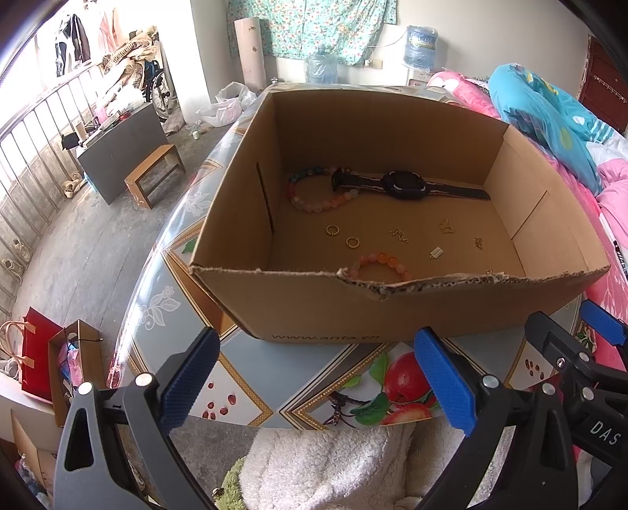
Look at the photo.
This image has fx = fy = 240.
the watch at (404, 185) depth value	25.3 cm.
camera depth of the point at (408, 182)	25.7 cm.
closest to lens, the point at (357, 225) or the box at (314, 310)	The box at (314, 310).
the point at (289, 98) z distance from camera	20.9 cm.
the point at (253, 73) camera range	145.9 cm.
